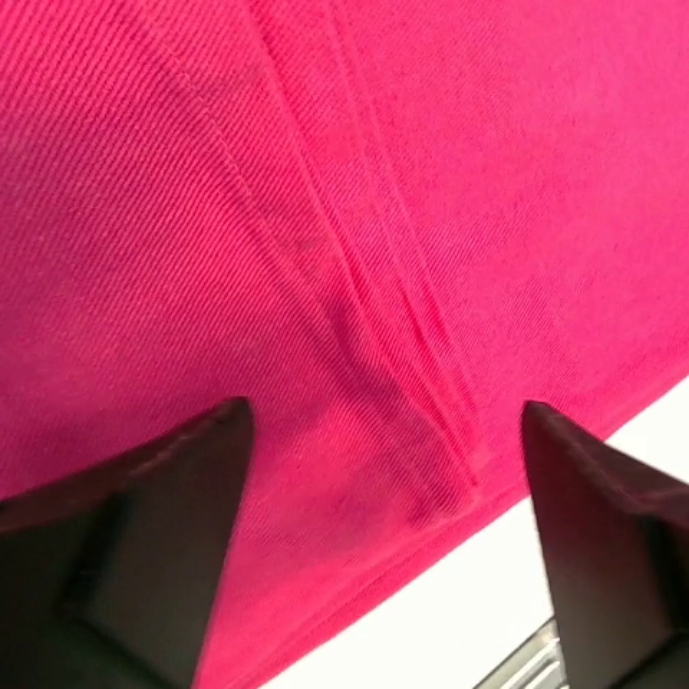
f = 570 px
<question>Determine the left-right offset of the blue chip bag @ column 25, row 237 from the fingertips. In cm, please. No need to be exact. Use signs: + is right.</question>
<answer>not in frame</answer>
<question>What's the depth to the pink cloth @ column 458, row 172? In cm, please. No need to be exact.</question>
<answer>17</answer>
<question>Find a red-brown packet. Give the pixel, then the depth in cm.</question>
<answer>red-brown packet not found</answer>
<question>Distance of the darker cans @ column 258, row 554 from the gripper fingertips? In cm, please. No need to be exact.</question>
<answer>not in the image</answer>
